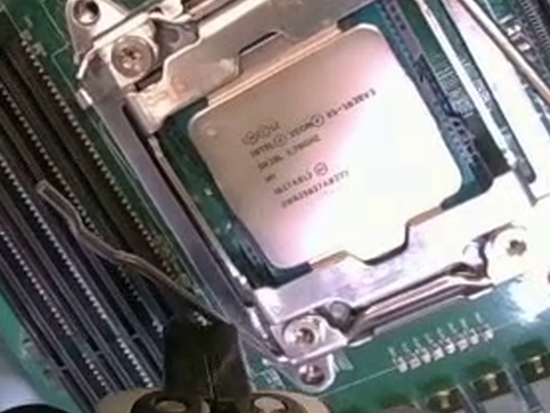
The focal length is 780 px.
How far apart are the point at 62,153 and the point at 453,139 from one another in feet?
0.262

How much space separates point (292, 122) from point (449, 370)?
67mm

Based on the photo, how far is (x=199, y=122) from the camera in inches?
6.12

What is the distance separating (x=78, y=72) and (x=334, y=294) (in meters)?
0.070

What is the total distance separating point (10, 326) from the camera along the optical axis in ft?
0.612

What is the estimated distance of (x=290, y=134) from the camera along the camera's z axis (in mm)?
156

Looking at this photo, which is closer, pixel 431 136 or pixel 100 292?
pixel 431 136

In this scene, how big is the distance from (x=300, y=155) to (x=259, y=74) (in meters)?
0.018

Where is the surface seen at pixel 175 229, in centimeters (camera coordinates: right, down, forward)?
(-2.2, 0.5, 17.1)

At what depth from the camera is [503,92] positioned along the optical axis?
0.511 feet

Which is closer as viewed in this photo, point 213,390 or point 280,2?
point 213,390

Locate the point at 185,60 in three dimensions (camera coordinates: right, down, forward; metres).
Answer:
(-0.017, -0.029, 0.151)

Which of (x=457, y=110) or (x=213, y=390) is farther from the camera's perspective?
(x=457, y=110)

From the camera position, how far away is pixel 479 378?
0.601 feet

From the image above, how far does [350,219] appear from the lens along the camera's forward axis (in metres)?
0.162

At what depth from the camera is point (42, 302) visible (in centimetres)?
18.1

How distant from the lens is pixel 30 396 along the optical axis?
7.62 inches
